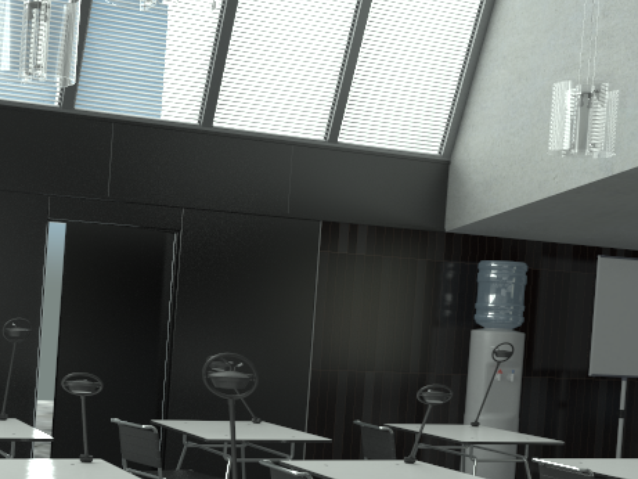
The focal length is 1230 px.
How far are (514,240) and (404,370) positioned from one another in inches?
55.9

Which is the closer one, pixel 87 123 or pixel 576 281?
pixel 87 123

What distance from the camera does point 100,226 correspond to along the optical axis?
8.18 m

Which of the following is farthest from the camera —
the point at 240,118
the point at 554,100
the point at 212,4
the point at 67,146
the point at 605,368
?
the point at 605,368

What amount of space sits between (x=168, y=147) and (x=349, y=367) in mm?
2116

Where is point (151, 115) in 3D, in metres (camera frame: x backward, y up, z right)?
(-8.55, 0.85, -1.16)

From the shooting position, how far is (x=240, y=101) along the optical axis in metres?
8.75

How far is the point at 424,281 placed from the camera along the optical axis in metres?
9.44

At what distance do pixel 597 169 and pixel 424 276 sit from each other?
6.28 ft

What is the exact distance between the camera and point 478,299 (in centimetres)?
939

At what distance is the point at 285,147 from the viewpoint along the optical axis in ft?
29.4

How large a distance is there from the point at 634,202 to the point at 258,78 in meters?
2.77

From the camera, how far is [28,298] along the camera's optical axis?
8.10 m

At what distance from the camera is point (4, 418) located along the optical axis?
6343 millimetres

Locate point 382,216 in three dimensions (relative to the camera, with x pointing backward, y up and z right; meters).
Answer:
(-9.29, 0.17, 0.48)

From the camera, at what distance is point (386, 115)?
928 cm

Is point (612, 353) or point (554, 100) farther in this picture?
point (612, 353)

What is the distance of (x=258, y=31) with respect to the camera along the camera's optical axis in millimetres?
8668

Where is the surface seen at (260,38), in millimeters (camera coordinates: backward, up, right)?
(-8691, 1398, -406)

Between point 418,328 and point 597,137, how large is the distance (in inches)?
127

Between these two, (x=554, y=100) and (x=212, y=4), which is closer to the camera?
(x=212, y=4)

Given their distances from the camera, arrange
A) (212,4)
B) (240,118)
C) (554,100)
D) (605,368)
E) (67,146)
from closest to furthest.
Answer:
(212,4) → (554,100) → (67,146) → (240,118) → (605,368)

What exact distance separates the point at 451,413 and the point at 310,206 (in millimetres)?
2005
